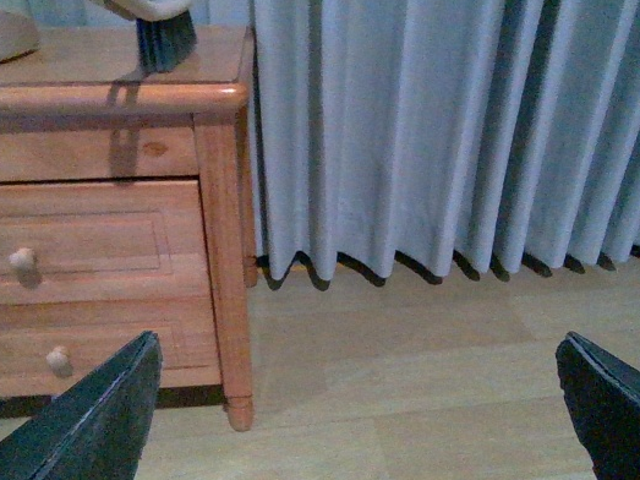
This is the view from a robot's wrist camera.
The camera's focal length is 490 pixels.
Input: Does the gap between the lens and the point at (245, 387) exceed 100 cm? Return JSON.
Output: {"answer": false}
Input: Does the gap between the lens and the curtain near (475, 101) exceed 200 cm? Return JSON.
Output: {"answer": false}
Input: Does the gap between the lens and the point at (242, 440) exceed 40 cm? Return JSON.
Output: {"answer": true}
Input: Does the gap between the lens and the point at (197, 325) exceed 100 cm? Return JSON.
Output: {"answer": false}
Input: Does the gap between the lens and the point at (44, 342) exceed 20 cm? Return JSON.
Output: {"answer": true}
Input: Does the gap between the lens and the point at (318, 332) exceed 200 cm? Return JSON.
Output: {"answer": false}
